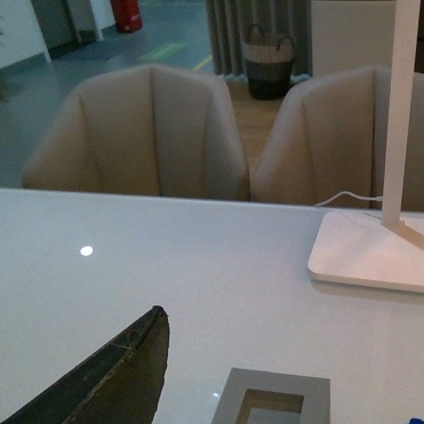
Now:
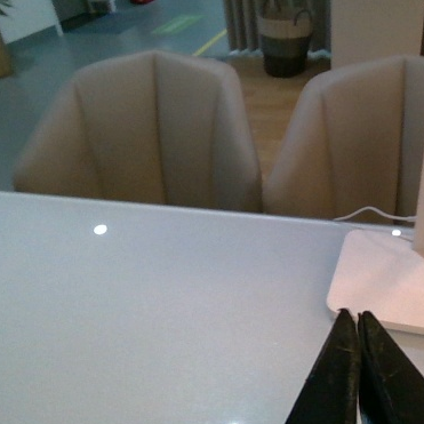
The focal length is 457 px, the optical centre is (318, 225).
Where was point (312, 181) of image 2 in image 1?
[295, 175]
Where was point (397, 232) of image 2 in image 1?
[369, 213]
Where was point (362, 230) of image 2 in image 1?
[339, 211]
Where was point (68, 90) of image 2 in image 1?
[73, 99]
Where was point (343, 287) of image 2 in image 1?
[322, 254]
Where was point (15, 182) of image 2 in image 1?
[24, 182]
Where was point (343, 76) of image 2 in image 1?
[321, 84]
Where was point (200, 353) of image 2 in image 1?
[200, 308]
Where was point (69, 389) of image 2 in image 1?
[87, 337]
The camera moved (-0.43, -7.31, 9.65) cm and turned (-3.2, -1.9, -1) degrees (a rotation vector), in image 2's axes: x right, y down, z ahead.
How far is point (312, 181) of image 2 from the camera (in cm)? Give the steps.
In image 1: (295, 175)
Lens distortion: small
Corrected for the turn = (295, 175) rotated by (3.2, 1.9, 1) degrees = (311, 149)
Disparity in y = 149 - 181 = -32 px
Pixels from centre = 149 - 225 = -76 px
Depth = (focal length · move down - pixels from centre · move ahead) / disparity = (457 · (-7.31) - (-76) · 9.65) / (-32) = (-3340.67 - (-733.4)) / (-32) = -2607.27 / (-32) = 81.5 cm
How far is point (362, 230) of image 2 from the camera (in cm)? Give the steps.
In image 1: (339, 211)
Lens distortion: small
Corrected for the turn = (339, 211) rotated by (3.2, 1.9, 1) degrees = (355, 186)
Disparity in y = 186 - 230 = -44 px
Pixels from centre = 186 - 225 = -39 px
Depth = (focal length · move down - pixels from centre · move ahead) / disparity = (457 · (-7.31) - (-39) · 9.65) / (-44) = (-3340.67 - (-376.35)) / (-44) = -2964.32 / (-44) = 67.4 cm
